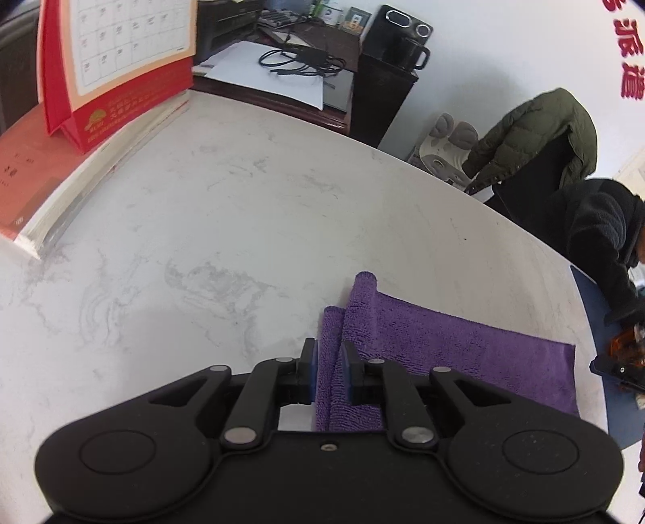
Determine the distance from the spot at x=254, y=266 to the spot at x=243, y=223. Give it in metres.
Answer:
0.044 metres
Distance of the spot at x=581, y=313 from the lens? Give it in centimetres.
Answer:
40.0 centimetres
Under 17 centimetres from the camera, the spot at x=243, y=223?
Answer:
nope
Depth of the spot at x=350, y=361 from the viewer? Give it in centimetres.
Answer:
11.1 centimetres
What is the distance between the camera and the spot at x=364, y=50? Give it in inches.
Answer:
49.8 inches
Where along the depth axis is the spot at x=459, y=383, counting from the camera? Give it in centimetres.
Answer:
8.4 centimetres
